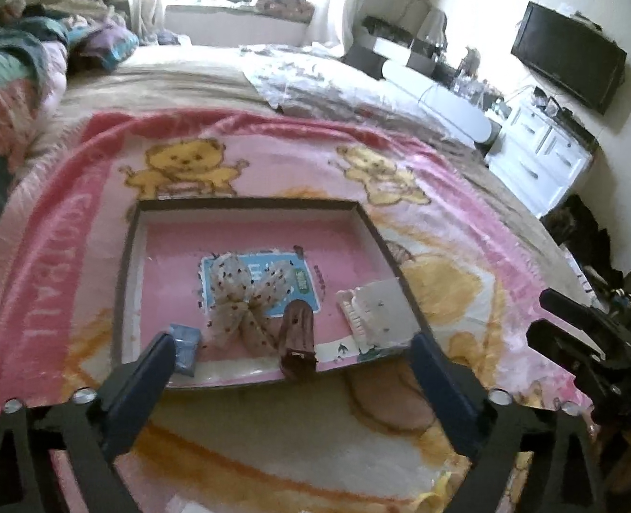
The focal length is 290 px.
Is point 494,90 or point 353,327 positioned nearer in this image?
point 353,327

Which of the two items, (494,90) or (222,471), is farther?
(494,90)

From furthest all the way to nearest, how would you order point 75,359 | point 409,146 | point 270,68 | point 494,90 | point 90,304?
point 494,90, point 270,68, point 409,146, point 90,304, point 75,359

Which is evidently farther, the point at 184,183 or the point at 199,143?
the point at 199,143

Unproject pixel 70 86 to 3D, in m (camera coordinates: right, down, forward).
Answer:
(-0.768, -0.552, 0.572)

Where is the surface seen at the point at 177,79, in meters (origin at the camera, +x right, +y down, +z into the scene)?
(-0.418, -0.557, 0.726)

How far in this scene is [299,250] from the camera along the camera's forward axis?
368 mm

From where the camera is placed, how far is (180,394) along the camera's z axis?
214mm

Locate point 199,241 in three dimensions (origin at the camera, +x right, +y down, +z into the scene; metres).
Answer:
(-0.138, -0.018, 0.332)

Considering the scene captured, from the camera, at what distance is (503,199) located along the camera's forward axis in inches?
30.08

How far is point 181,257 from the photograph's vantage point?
1.012 feet

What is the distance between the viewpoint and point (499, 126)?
1381 mm

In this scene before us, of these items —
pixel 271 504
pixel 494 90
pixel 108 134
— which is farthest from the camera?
pixel 494 90

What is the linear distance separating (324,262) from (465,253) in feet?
0.926

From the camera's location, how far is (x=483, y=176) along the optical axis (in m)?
0.830

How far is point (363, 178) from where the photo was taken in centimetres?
54.4

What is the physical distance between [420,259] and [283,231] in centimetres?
21.2

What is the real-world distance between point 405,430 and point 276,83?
36.85 inches

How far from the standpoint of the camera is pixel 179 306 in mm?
269

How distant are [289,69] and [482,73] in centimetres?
160.2

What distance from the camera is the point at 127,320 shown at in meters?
0.228

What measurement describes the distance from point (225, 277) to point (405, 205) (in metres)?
0.377

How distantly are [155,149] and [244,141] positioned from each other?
0.169 meters
